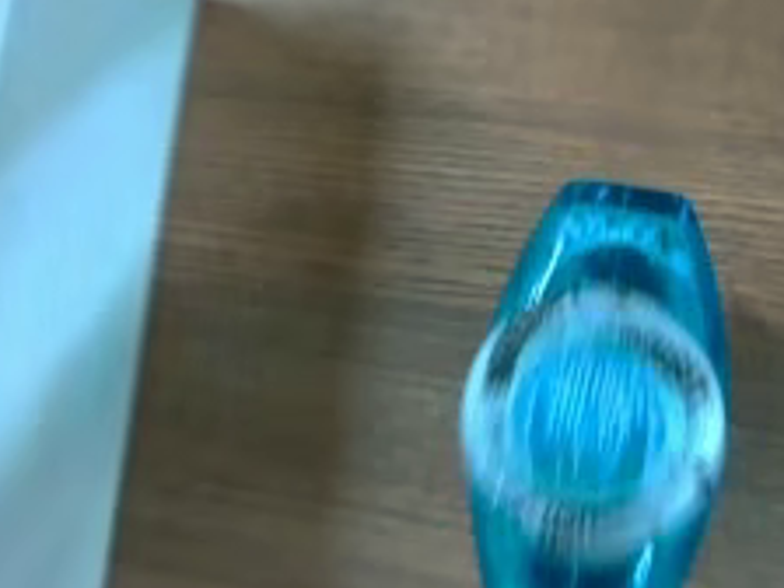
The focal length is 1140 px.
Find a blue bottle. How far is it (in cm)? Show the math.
Pixel: (600, 369)
Opposite edges: (464, 399), (726, 442)
Size in pixels = sqrt((726 - 464)^2 + (442 - 399)^2) = 266 px
Real size: about 3.1 cm
Depth = focal length * real size / size in pixels = 1140 * 3.1 / 266 = 13.3 cm
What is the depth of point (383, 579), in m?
0.299
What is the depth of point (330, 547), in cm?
30.2
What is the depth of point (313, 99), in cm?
33.0
